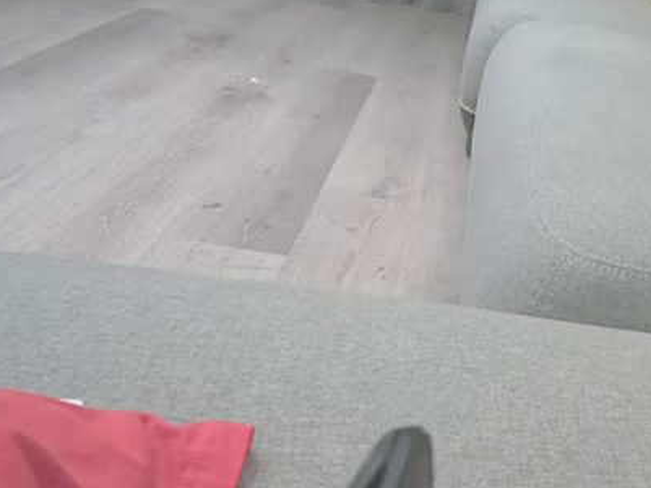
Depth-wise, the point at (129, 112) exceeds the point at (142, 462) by 1.6m.
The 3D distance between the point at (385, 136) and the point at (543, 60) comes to 0.8m.
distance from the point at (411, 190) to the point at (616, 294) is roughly 1.0m
